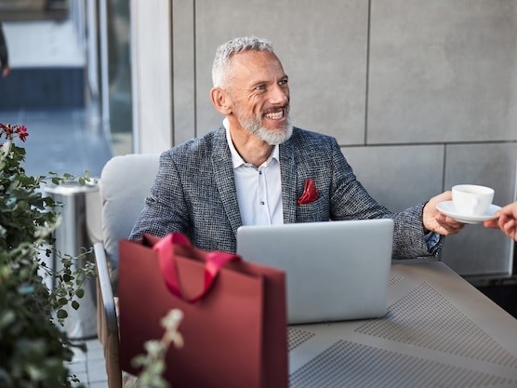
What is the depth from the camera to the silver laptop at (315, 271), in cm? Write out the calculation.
Edge pixels: (236, 253), (393, 243)
Actual span across the view ~ 37.6 cm
Apparent span = sqrt((393 - 236)**2 + (253 - 243)**2) = 157 px
Focal length ~ 840 px
Depth = focal length * actual span / apparent span = 840 * 37.6 / 157 = 201.2 cm
